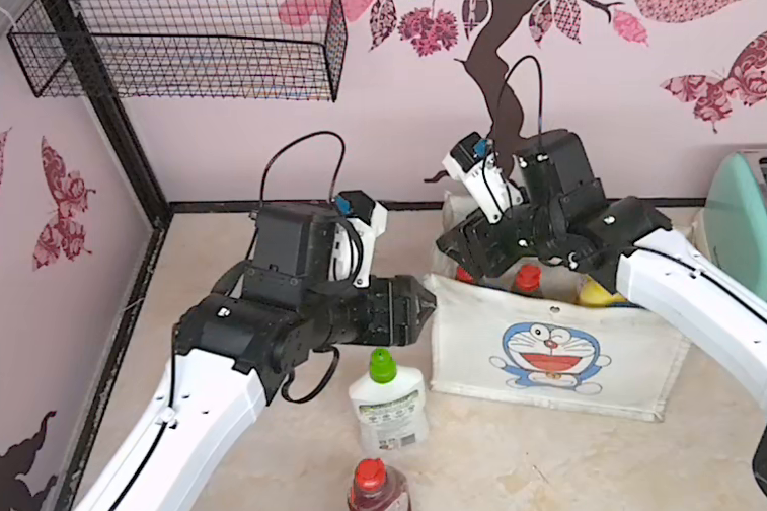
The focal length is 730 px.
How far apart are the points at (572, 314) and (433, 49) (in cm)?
48.3
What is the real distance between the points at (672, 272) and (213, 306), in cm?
36.8
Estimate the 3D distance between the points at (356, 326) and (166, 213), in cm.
72.2
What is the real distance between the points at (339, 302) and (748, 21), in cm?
74.9
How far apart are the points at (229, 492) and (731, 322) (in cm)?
66.5
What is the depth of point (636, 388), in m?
0.95
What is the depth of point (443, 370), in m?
0.98
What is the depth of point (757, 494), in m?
0.59
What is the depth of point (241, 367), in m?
0.52
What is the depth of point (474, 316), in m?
0.86
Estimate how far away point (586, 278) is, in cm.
66.5
